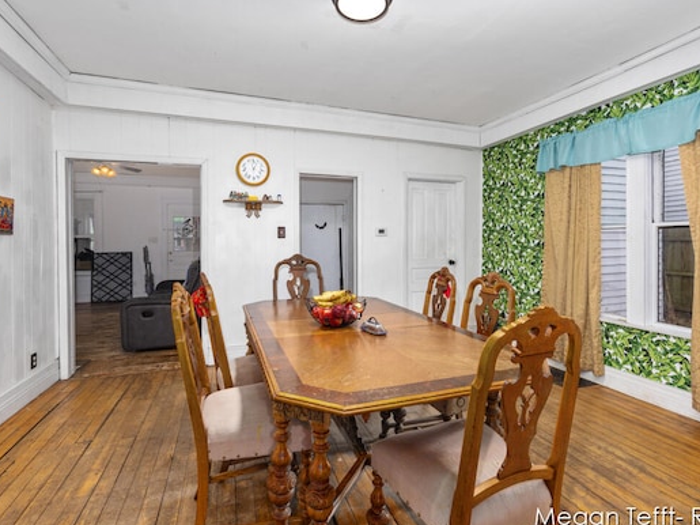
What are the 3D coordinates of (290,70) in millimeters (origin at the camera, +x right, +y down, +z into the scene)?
(-469, -1517, 3085)

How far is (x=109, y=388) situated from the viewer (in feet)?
10.5

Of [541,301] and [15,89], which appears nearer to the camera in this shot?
[15,89]

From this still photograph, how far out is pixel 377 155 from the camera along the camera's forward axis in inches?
170

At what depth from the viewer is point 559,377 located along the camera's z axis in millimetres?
3441

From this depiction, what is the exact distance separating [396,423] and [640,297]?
7.30 ft

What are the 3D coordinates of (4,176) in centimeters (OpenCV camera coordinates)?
(-227, -57, 260)

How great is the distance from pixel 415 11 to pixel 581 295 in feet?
8.32

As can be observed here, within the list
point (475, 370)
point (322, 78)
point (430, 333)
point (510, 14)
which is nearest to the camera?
point (475, 370)

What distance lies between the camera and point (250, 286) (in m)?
3.93

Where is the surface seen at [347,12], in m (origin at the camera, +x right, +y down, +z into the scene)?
(-0.01, -1.36, 2.13)

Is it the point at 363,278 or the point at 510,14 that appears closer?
the point at 510,14

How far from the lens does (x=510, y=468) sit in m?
1.10

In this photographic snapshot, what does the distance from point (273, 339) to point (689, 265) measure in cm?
294

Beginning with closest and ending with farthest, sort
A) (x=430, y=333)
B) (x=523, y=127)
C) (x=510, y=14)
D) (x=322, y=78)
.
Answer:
(x=430, y=333), (x=510, y=14), (x=322, y=78), (x=523, y=127)

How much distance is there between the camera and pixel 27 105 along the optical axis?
2879 millimetres

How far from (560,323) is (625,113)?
9.17 feet

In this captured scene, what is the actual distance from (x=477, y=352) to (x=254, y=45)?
2468mm

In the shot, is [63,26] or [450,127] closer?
[63,26]

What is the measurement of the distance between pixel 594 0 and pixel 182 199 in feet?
25.0

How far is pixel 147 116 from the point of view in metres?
3.53

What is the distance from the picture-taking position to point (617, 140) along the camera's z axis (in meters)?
3.00

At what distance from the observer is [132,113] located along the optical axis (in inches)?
136
